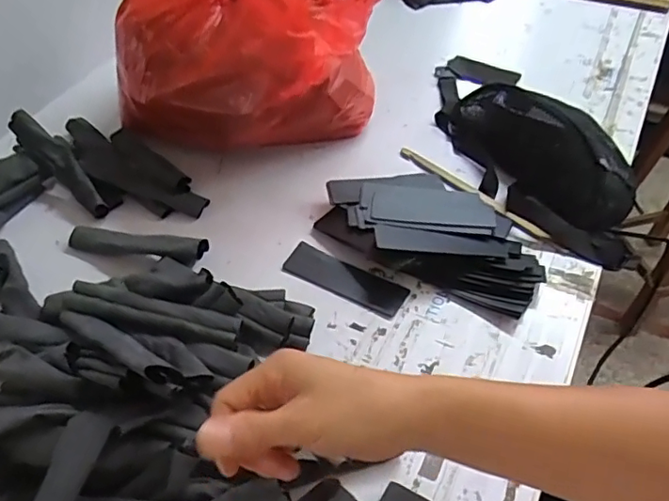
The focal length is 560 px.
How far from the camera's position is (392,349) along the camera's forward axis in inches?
23.70

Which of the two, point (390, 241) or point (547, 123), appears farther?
point (547, 123)

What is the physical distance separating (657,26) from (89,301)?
112.0cm

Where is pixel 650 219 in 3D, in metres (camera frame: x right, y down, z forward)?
(0.915, -0.088, 1.643)

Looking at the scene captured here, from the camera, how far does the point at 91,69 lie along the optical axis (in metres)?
1.251

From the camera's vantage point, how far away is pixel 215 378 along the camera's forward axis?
0.506 m

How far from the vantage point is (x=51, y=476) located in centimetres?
43.4

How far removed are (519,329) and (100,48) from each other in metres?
1.078

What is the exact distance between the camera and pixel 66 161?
75.5cm

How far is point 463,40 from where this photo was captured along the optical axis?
1018 millimetres

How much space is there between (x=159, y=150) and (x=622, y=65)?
79.2 centimetres

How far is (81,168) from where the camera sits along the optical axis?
0.743m

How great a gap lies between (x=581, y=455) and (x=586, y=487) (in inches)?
1.19

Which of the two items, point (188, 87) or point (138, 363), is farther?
point (188, 87)

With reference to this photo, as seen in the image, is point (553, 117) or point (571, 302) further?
point (553, 117)

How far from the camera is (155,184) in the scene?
0.743 meters

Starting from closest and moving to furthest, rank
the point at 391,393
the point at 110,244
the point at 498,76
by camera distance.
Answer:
the point at 391,393 < the point at 110,244 < the point at 498,76

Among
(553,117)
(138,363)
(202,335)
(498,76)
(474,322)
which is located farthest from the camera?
(498,76)

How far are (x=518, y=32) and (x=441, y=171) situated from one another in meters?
0.428

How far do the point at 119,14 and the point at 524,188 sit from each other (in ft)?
1.885

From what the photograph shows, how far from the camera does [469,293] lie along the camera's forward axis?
2.080 feet

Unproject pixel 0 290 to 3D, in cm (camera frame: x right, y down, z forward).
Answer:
(-38.5, 4.7, 63.1)

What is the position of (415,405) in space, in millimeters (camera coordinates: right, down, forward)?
(48, 91, 324)
